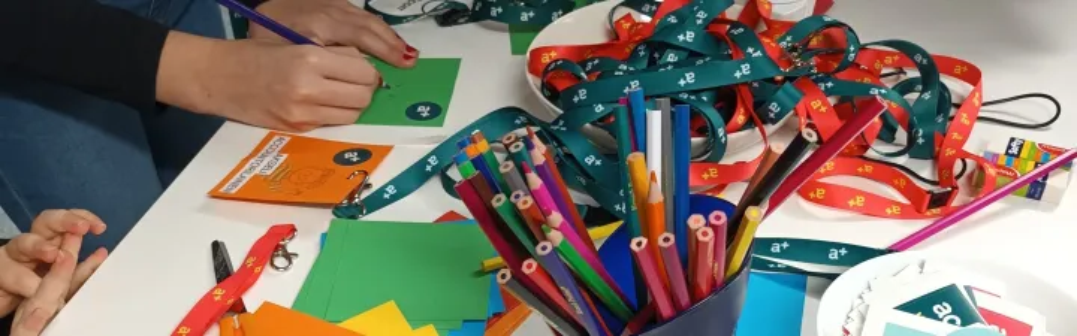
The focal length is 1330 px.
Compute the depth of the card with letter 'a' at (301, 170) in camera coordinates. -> approx. 96.0 cm
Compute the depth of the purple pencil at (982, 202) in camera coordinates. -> approx. 84.5 cm
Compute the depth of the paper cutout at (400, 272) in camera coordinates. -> approx. 85.5 cm
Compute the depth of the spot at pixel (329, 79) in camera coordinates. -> approx. 102.7 cm
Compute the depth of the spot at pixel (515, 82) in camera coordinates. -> approx. 106.8 cm
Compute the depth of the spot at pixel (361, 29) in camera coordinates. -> approx. 113.2 cm
